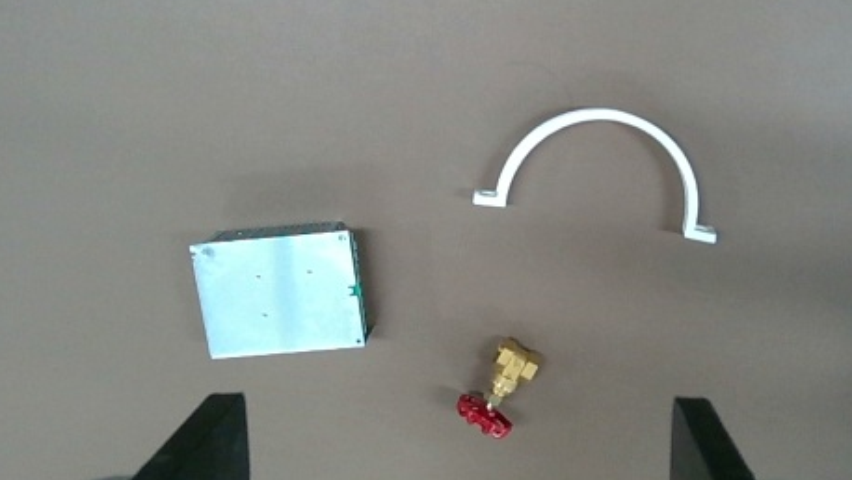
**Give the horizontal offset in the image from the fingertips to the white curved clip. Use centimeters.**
Should be 16.5 cm to the right.

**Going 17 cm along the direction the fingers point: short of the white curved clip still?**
yes

